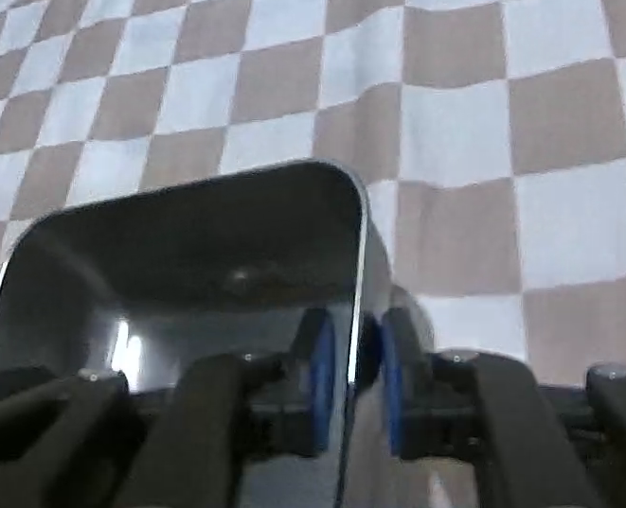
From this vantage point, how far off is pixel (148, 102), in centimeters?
Looks like 30.3 centimeters.
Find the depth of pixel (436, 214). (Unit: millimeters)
Looks like 219 millimeters.
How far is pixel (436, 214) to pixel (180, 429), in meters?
Around 0.155 meters.
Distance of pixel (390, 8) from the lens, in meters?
Pixel (390, 8) sits about 0.268 meters away.
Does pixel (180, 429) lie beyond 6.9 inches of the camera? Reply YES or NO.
NO.
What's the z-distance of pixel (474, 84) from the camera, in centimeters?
Depth: 23.6 centimeters.
